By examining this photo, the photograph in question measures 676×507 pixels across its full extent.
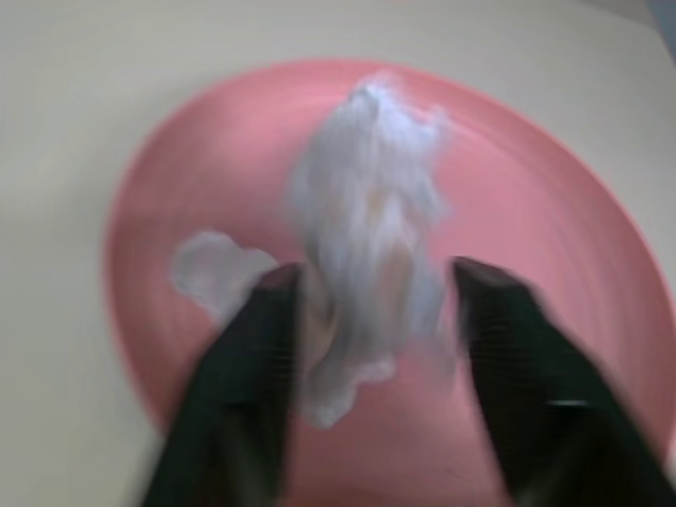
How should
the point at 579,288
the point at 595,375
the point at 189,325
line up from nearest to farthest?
the point at 595,375 → the point at 189,325 → the point at 579,288

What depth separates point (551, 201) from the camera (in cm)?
20.3

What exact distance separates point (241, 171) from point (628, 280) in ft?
0.560

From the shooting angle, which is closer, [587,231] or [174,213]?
[174,213]

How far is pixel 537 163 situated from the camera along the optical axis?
0.693 feet

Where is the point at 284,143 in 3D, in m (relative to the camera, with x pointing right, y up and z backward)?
(-0.021, 0.049, -0.184)

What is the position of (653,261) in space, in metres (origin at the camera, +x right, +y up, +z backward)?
(0.140, -0.004, -0.180)

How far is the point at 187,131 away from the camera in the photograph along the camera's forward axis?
6.40 inches

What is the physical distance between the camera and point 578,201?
0.660 feet

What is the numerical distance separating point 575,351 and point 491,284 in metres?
0.019

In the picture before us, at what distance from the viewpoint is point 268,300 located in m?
0.076

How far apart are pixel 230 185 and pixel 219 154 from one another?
14mm

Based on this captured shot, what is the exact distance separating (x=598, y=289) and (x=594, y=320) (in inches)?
0.63

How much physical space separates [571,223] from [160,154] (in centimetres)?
18.5

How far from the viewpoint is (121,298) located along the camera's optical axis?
0.125m

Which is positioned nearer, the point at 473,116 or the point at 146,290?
the point at 146,290

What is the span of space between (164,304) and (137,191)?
0.041 m

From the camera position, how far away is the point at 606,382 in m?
0.064

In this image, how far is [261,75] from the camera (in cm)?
18.6

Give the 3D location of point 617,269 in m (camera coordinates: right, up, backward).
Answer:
(0.125, -0.007, -0.180)

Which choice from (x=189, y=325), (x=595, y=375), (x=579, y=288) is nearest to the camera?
(x=595, y=375)

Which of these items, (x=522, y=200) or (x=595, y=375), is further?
(x=522, y=200)

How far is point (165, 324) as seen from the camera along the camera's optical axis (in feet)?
0.420
